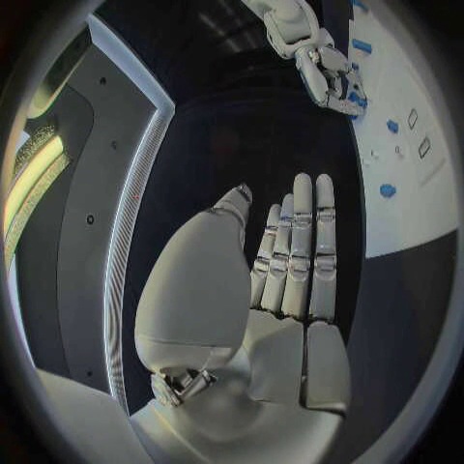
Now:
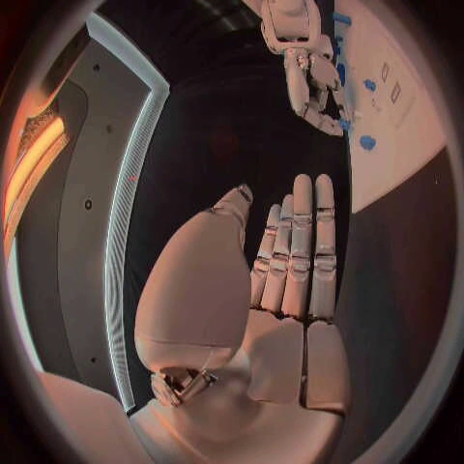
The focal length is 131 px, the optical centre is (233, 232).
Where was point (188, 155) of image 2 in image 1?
[192, 178]
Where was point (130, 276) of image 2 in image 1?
[130, 296]
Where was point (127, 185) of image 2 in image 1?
[129, 203]
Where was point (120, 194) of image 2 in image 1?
[123, 212]
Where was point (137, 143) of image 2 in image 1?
[142, 161]
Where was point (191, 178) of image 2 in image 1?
[196, 203]
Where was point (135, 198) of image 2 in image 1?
[138, 217]
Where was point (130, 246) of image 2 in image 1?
[131, 265]
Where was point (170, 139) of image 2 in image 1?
[175, 160]
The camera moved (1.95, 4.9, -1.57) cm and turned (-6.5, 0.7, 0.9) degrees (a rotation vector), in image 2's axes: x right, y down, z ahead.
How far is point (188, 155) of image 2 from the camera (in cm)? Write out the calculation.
Same point in image 1: (192, 178)
Lens distortion: too large to triangulate
Estimated depth: about 87.9 cm
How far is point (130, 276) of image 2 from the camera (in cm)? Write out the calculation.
Same point in image 1: (130, 296)
Lens distortion: too large to triangulate
Estimated depth: about 107.1 cm
